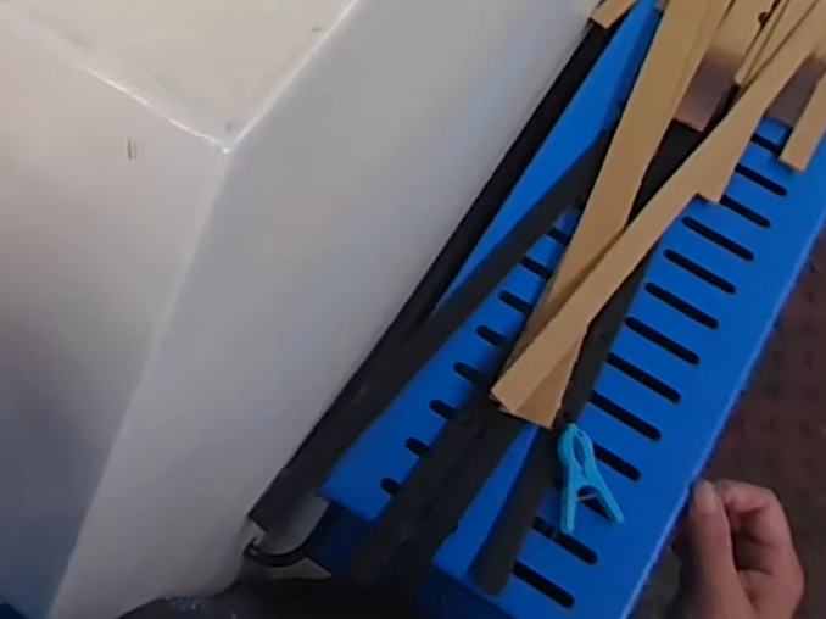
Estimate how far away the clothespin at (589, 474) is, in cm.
41.2
